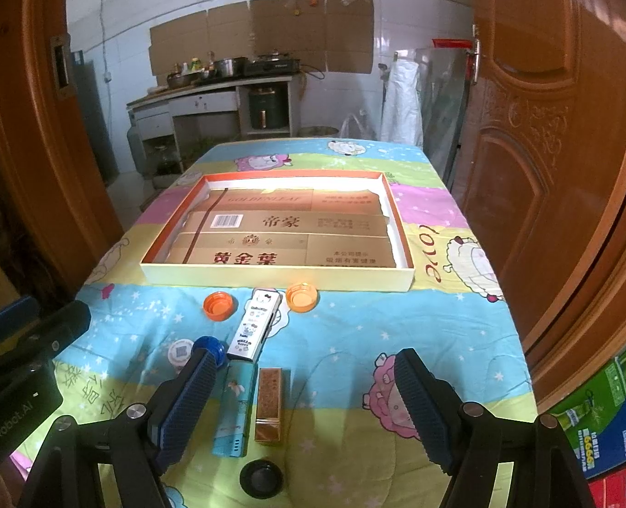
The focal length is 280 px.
Question: If I drew a straight line from point (170, 450) to the cloth at (432, 256), how long would it be? A rough figure will do.
Answer: 33cm

Question: Is point (97, 239) further away from the camera than point (345, 334)? Write 1 for yes and 0 for no.
Answer: 1

Question: camera to point (530, 203) distance pls
A rough figure will do.
Answer: 53cm

